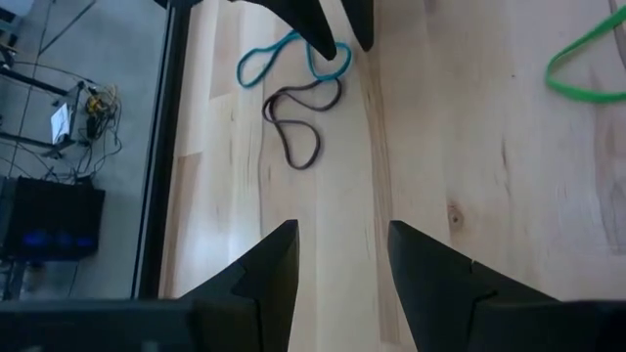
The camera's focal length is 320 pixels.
Operator: Please compare point (51, 132) and point (348, 108) and say which is nearer to the camera.
Robot: point (348, 108)
Operator: Compared with point (260, 110), is point (110, 321) farther from the camera?
Robot: No.
Operator: How do point (179, 149) and point (577, 84) compare, which is closer to the camera?
Robot: point (577, 84)
Operator: Point (151, 163) — depth? Report lengths in inches.
Robot: 13.0
Operator: How far would I have to move to get from point (577, 84) to point (260, 110) in a straight line? Report lengths in inches.
Robot: 8.6
